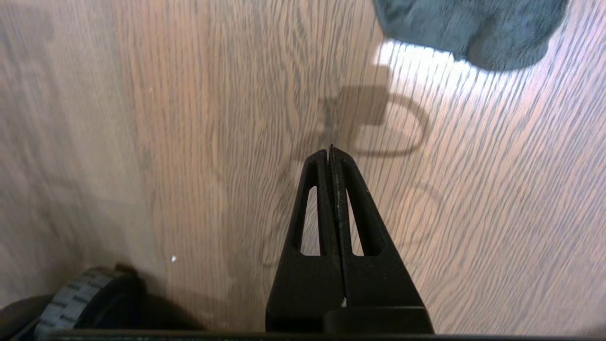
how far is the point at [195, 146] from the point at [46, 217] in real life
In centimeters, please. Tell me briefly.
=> The estimated distance from the point at [195, 146] to the point at [46, 217] is 32.7 cm.
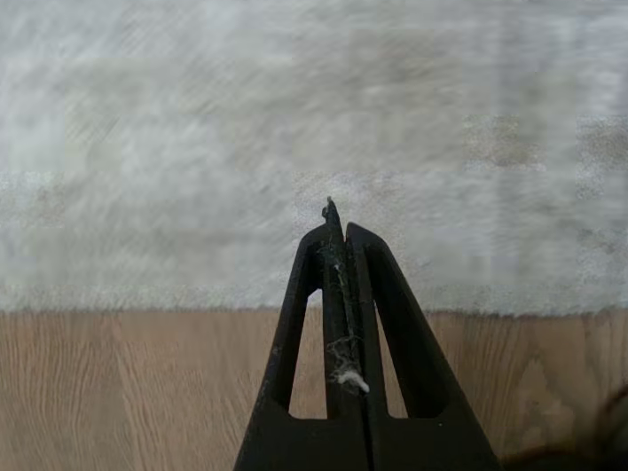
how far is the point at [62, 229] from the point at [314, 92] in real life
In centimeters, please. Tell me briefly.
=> The estimated distance from the point at [62, 229] to the point at [314, 92] is 24.7 cm.
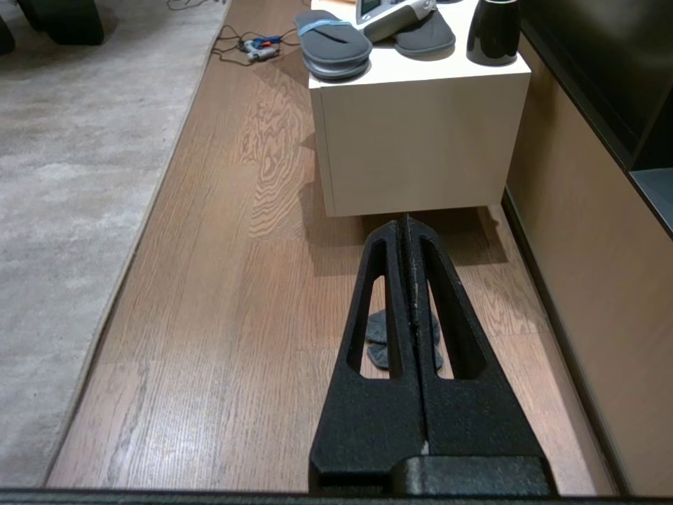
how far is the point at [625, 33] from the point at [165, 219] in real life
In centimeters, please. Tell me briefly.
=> The estimated distance from the point at [625, 33] to the point at [165, 219] is 102.4 cm.
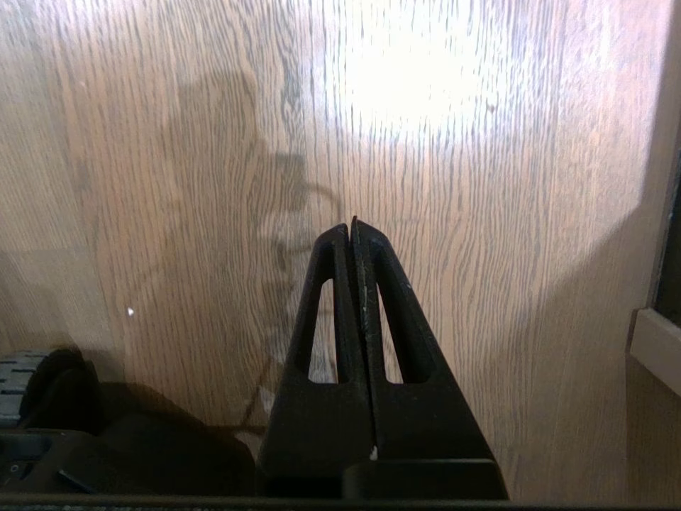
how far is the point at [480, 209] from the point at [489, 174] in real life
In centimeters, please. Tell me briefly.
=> The estimated distance from the point at [480, 209] to the point at [489, 174] is 3.7 cm.
